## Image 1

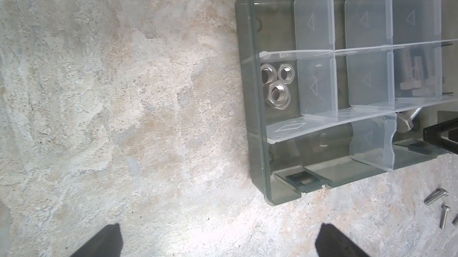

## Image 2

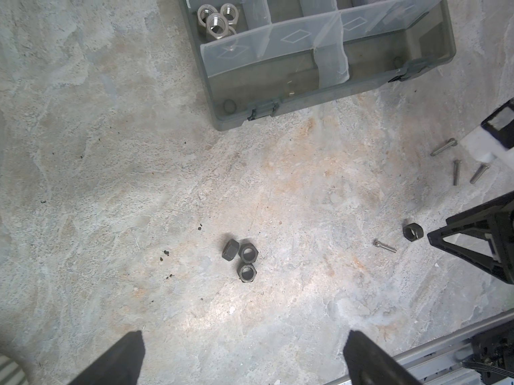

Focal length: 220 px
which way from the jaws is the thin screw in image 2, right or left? right
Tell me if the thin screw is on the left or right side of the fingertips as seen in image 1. right
